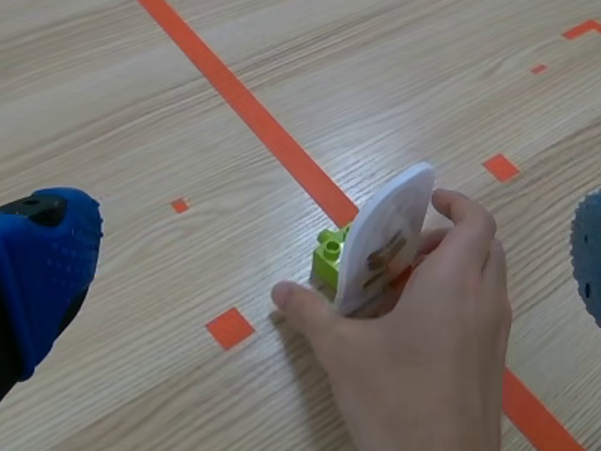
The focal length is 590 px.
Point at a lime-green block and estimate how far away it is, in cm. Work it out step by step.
Location: (327, 253)
Edges: (323, 281), (333, 231)
Size in pixels = sqrt((333 - 323)**2 + (281 - 231)**2) = 51 px
Actual size ~ 2.9 cm
Distance from the camera = focal length * actual size / size in pixels = 590 * 2.9 / 51 = 33.5 cm
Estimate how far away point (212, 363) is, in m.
0.31
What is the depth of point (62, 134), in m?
0.40
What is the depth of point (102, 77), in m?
0.44
